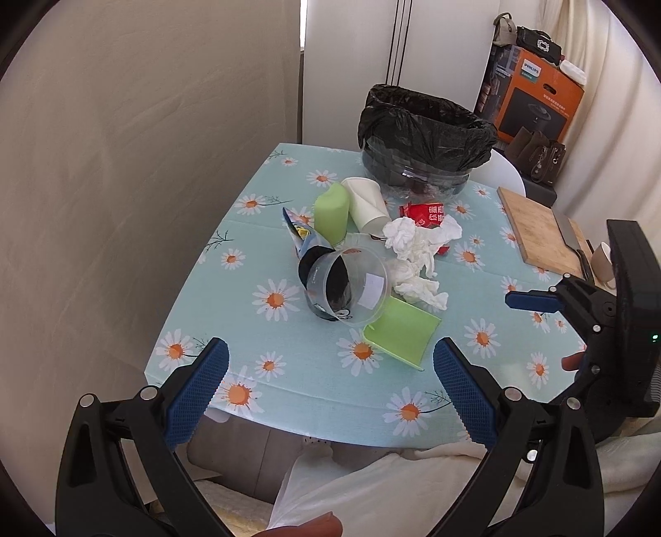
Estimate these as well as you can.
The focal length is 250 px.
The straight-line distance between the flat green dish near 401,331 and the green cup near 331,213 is 18.2 centimetres.
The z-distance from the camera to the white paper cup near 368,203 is 38.3 centimetres.
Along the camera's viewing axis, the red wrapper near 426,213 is 43.6 centimetres out.
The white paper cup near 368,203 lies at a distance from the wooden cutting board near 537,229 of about 44.7 centimetres.
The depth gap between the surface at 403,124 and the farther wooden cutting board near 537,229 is 11.7 centimetres.
